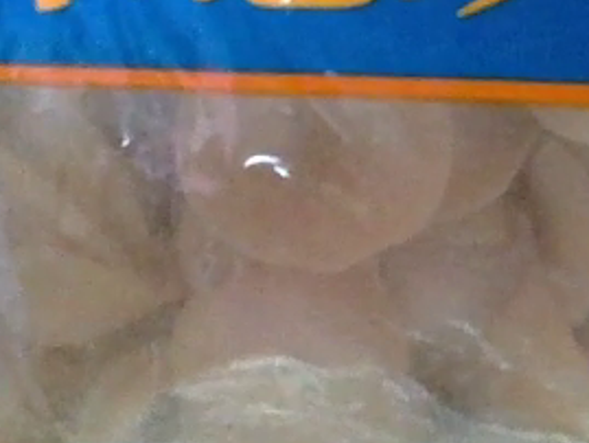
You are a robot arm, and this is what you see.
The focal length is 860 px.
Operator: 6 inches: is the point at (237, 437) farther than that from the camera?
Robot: nope
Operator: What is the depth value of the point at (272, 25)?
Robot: The depth is 2.4 inches.
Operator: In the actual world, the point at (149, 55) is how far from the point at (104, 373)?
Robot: The distance is about 1.1 inches.
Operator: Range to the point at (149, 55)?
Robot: Looks like 2.6 inches.
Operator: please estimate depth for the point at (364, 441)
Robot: About 2.9 inches.
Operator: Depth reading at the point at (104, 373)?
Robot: Its depth is about 3.0 inches.
